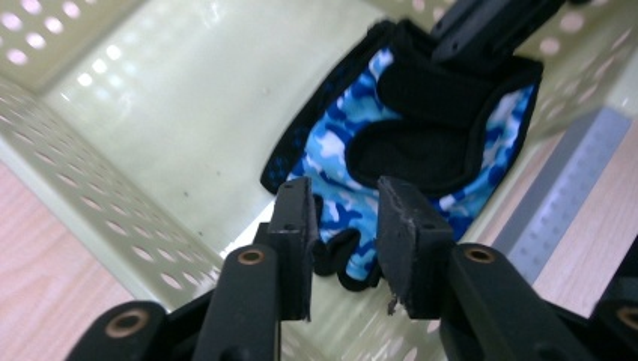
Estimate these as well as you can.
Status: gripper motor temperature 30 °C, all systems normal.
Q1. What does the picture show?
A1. Black gripper fingers are over a pale plastic basket holding a blue camouflage and black glove, on a light wood-look surface.

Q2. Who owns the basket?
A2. The photo can't show that.

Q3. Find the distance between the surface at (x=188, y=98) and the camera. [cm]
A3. approx. 21.3cm

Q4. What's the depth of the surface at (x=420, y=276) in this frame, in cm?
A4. approx. 7.4cm

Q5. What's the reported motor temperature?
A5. The reported motor temperature is 30 °C.

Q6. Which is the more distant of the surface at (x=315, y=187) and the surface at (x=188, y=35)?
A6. the surface at (x=188, y=35)

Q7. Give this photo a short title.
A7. Gripper Over Camouflage Glove

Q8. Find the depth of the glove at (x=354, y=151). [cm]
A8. approx. 14.7cm

